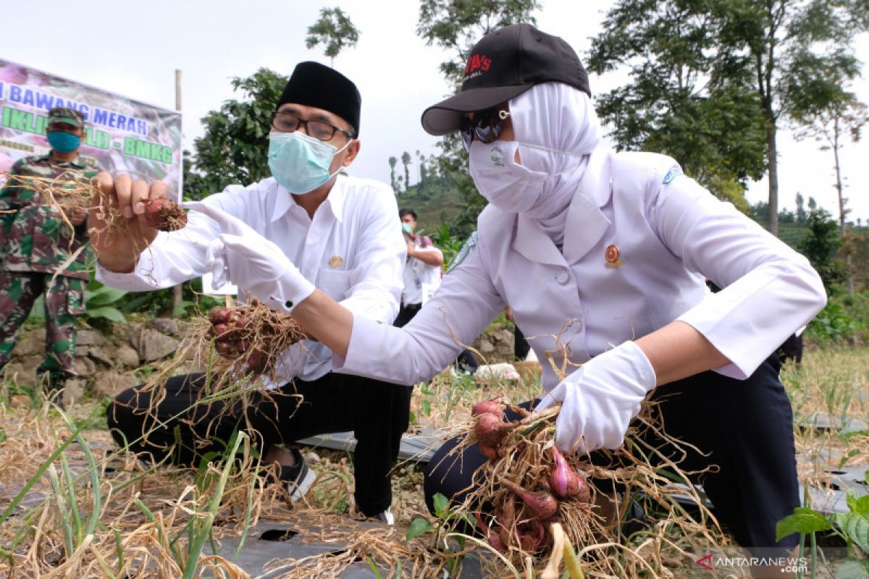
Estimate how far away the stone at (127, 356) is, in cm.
485.2
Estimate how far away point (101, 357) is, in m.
4.738
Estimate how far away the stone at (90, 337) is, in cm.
468.0
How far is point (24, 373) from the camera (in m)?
4.301
